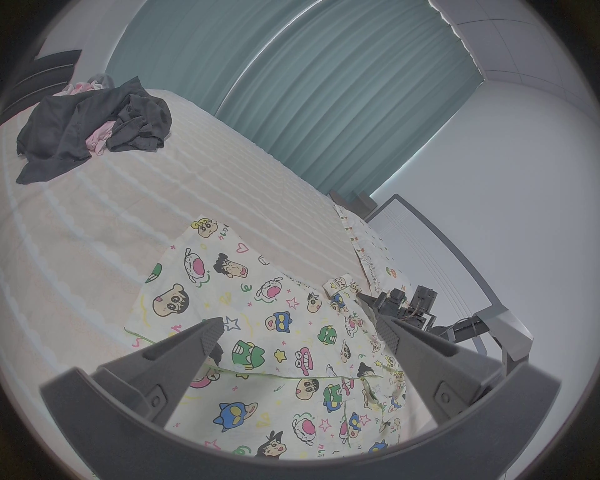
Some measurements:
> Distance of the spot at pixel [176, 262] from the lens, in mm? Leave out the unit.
206
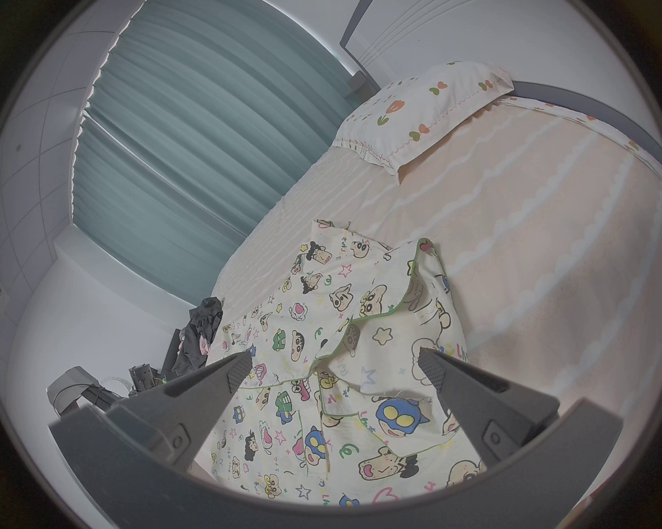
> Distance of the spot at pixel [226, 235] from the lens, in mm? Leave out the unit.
1647
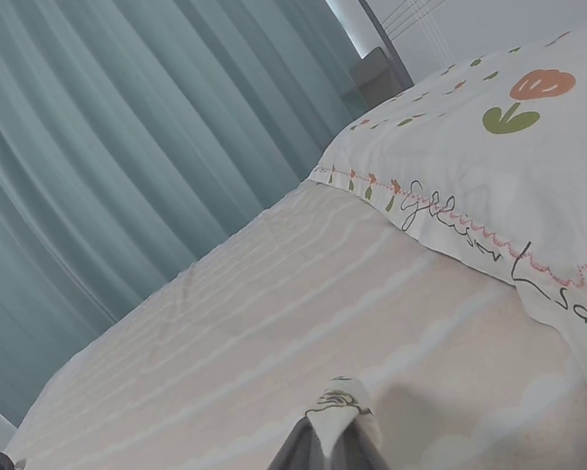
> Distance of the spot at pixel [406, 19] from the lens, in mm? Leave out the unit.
673
